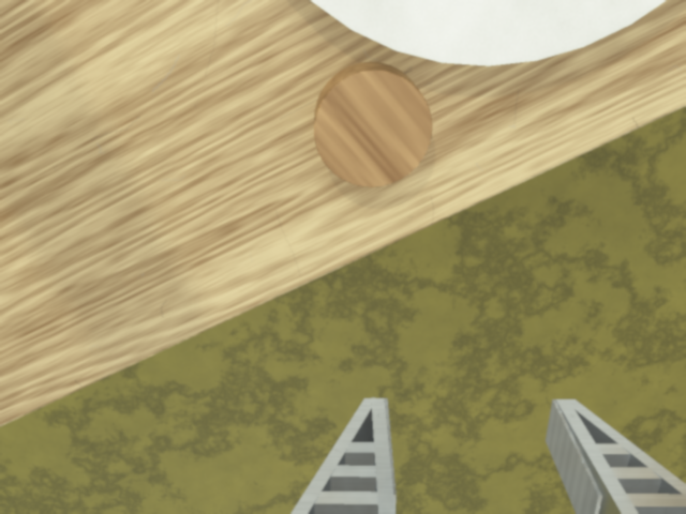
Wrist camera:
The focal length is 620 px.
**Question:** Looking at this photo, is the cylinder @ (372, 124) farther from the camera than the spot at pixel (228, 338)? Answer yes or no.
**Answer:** No

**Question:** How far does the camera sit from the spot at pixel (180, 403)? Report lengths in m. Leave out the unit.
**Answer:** 1.423

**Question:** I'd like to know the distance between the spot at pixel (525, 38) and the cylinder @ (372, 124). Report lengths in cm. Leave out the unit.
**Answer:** 7.6

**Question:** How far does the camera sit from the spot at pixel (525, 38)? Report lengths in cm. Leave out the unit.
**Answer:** 26.9

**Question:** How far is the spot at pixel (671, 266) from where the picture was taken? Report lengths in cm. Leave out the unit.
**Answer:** 130.8

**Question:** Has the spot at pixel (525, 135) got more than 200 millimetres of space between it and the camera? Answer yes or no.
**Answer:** Yes

